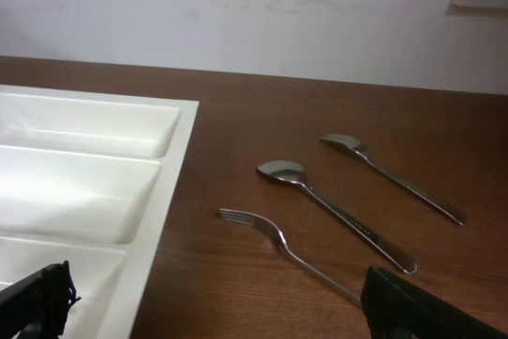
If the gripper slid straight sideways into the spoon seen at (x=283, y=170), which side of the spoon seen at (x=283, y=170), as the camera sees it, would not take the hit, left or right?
right

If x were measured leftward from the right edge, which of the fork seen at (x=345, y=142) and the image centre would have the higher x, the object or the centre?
the centre

